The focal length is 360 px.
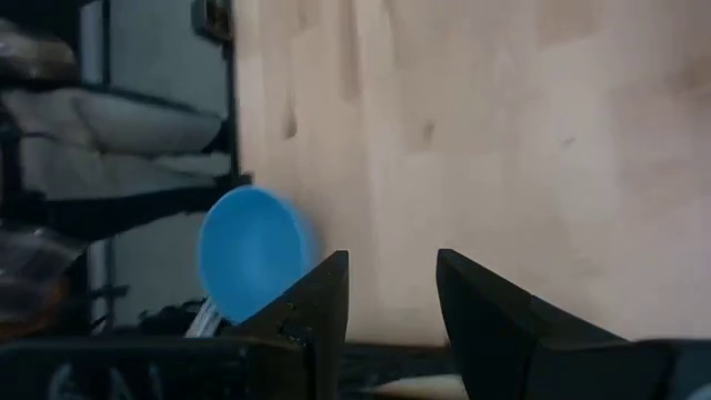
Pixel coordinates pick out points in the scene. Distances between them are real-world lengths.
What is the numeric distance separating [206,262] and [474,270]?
391 mm

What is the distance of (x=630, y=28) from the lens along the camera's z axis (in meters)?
0.31

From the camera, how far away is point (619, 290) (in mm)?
304

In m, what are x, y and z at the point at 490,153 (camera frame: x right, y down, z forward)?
(0.130, -0.048, 0.352)

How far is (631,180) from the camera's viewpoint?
303 mm

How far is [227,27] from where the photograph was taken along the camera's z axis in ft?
1.59

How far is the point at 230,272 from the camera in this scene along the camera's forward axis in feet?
1.42

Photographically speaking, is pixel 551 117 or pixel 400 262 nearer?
pixel 551 117

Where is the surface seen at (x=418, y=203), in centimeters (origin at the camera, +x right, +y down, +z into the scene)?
(6.4, 0.2, 38.1)

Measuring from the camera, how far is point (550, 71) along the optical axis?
332 millimetres

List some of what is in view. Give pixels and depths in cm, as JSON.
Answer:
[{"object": "blue bowl", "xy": [250, 267], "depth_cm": 44.6}]

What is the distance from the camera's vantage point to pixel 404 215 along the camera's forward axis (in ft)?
1.27

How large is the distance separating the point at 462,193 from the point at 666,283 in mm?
179

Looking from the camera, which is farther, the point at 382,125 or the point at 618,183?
the point at 382,125

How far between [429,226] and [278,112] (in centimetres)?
24.2

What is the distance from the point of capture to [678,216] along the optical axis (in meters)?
0.29

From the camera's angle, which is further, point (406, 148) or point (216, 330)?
point (216, 330)

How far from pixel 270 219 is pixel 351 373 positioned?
197 millimetres
